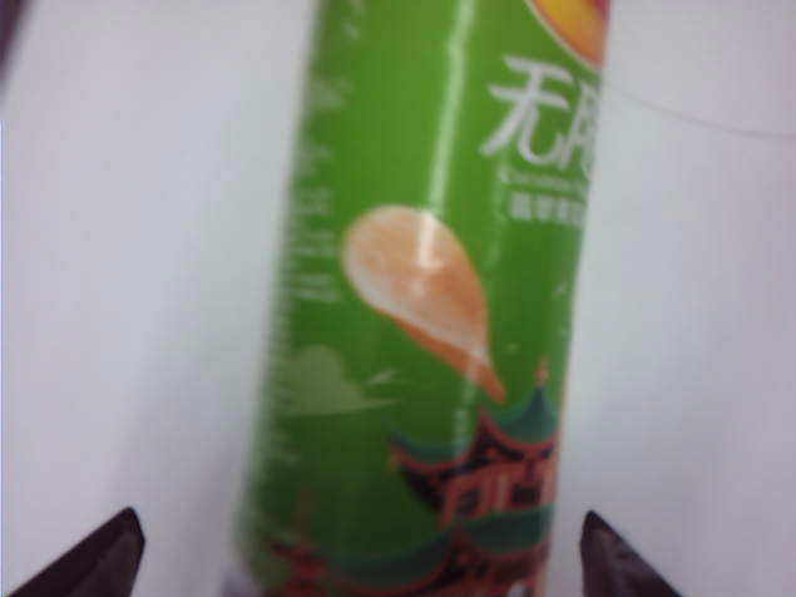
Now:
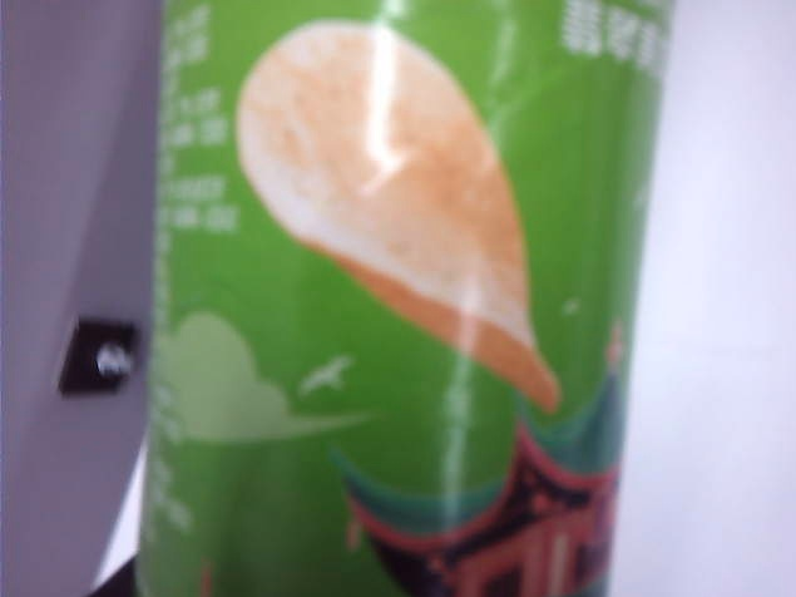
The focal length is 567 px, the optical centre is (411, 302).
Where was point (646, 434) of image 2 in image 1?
[649, 245]
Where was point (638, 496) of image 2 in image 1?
[636, 322]
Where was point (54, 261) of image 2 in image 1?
out of view
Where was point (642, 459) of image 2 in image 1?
[642, 277]
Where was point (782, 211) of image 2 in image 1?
out of view
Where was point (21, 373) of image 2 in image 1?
out of view
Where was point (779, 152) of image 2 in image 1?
out of view
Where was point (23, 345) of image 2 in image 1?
out of view
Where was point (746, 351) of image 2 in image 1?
[774, 140]
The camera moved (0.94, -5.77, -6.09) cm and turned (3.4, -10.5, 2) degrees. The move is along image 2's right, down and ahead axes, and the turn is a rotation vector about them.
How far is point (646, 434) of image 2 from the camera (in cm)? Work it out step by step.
Same point in image 1: (649, 245)
Lens distortion: small
Corrected for the turn = (649, 245) rotated by (-3.4, 10.5, -2) degrees = (780, 264)
Shift in y = 264 − 434 = -170 px
Pixels from centre = 264 − 302 = -38 px
Depth = (focal length × move down − pixels from centre × move ahead) / shift = (567 × (-5.77) − (-38) × (-6.09)) / (-170) = (-3271.59 − 231.42) / (-170) = -3503.01 / (-170) = 20.6 cm
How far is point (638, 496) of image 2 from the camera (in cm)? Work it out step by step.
Same point in image 1: (636, 322)
Lens distortion: small
Corrected for the turn = (636, 322) rotated by (-3.4, 10.5, -2) degrees = (770, 349)
Shift in y = 349 − 496 = -147 px
Pixels from centre = 349 − 302 = 47 px
Depth = (focal length × move down − pixels from centre × move ahead) / shift = (567 × (-5.77) − 47 × (-6.09)) / (-147) = (-3271.59 − (-286.23)) / (-147) = -2985.36 / (-147) = 20.3 cm
